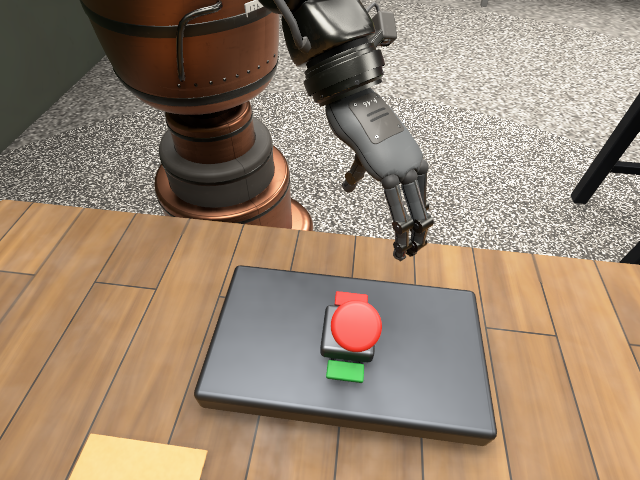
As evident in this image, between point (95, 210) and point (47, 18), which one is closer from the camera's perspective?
point (95, 210)

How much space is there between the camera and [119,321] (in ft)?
1.68

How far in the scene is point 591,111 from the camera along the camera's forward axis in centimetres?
231.9

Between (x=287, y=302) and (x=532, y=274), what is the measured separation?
0.36 m

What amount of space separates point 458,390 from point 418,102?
222.0 cm

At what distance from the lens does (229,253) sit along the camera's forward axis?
58.9 cm

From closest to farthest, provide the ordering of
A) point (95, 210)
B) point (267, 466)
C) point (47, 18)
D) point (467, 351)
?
point (267, 466) < point (467, 351) < point (95, 210) < point (47, 18)

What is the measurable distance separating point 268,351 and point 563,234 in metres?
1.66

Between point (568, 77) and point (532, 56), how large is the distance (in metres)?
0.33

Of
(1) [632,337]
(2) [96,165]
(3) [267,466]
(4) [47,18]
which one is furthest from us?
(4) [47,18]

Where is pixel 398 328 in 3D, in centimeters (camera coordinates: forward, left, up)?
(46.7, -9.4, -10.6)

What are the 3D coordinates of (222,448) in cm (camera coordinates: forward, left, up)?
(41.7, 10.4, -22.2)

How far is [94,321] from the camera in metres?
0.51

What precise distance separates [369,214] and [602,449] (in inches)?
53.60

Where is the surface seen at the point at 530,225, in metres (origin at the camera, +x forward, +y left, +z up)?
(1.708, -0.919, 0.063)

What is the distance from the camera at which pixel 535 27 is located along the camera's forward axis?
10.240ft

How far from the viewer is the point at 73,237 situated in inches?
23.82

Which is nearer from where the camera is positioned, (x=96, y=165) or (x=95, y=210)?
(x=95, y=210)

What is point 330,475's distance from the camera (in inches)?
15.82

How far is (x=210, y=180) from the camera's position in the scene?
0.98 meters

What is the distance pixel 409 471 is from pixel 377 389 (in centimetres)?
8.6

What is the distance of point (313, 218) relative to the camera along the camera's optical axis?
5.631 ft

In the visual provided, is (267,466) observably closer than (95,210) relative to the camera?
Yes
